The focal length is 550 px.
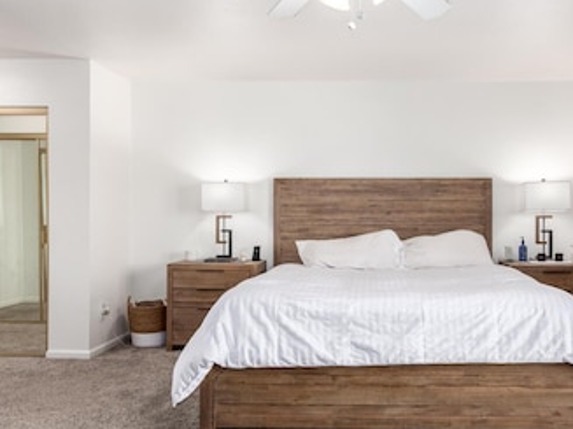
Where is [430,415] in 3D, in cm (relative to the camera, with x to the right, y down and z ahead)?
(74, 103, 272)

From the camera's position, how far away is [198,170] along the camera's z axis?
528 cm

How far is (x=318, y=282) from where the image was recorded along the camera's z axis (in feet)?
10.8

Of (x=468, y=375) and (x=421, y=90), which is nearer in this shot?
(x=468, y=375)

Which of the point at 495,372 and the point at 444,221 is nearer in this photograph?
the point at 495,372

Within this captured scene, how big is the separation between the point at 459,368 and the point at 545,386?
0.44 metres

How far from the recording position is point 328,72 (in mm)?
4790

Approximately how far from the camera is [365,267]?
14.4 feet

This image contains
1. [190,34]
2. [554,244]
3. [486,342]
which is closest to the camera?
[486,342]

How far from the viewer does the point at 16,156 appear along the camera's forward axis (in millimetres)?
6918

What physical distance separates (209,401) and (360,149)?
2927 mm

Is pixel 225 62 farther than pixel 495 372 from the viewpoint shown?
Yes

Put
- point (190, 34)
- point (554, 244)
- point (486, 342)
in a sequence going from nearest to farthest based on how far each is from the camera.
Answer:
point (486, 342), point (190, 34), point (554, 244)

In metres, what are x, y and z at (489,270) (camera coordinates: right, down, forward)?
(1.48, 0.41, 3.81)

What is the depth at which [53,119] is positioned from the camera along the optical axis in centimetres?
470

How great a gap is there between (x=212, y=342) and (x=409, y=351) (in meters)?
1.00

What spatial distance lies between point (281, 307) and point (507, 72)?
10.4 feet

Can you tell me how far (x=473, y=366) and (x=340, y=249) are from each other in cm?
199

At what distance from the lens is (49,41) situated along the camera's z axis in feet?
13.7

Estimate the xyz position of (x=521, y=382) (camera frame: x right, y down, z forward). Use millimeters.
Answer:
(1198, 858, 2651)

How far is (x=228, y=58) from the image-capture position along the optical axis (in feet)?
14.6

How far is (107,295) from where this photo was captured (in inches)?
194

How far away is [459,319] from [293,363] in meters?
0.88
